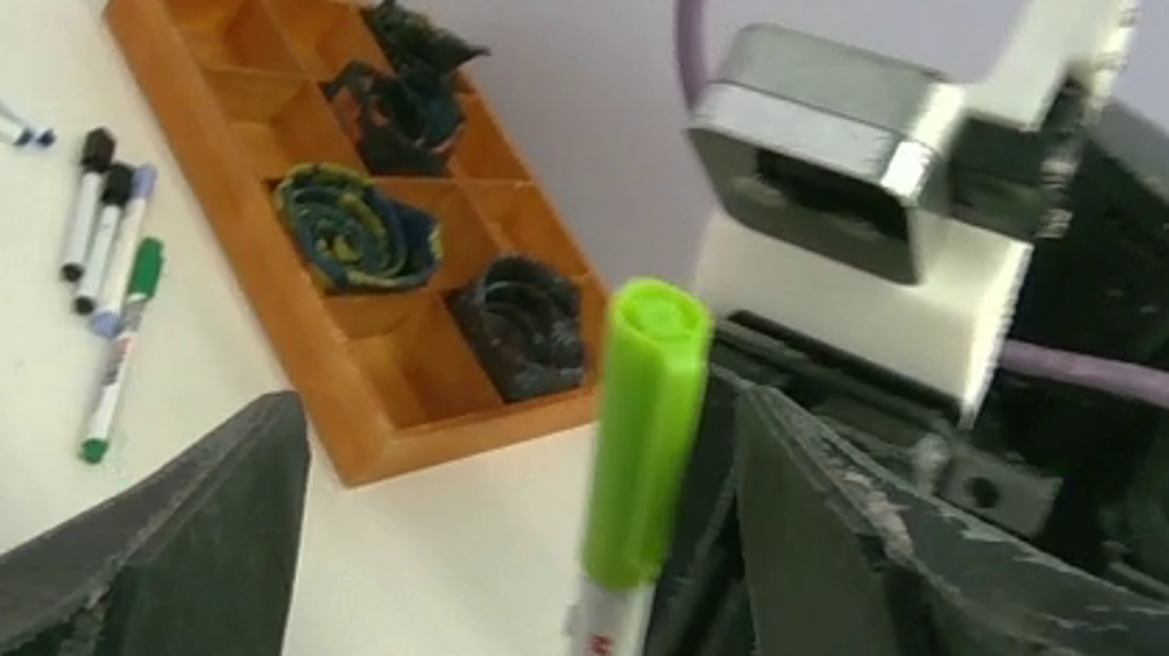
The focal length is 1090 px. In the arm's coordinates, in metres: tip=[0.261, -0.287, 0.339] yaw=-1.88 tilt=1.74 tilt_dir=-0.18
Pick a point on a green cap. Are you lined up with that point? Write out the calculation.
Green cap: at (645, 397)
Spot straight below the gripper: below the picture
Gap right in the picture ≈ 0.004 m
Gap up in the picture ≈ -0.011 m (measured in the arm's xy plane; from this camera angle, the point appears above the landing spot)
Picture right, in the arm's axes = (cos(yaw), sin(yaw)) = (cos(-1.88), sin(-1.88)) = (-0.304, -0.953)
Picture up, in the arm's axes = (-sin(yaw), cos(yaw)) = (0.953, -0.304)
Move = gap right · picture right + gap up · picture up = 0.004 · (-0.304, -0.953) + (-0.011) · (0.953, -0.304) = (-0.012, 0.000) m
New position = tip + move = (0.261, -0.287) + (-0.012, 0.000) = (0.249, -0.287) m
Length of the move = √((-0.012)² + 0.000²) = 0.012 m
Lined up (within 0.02 m)? 0.012 < 0.02, so yes
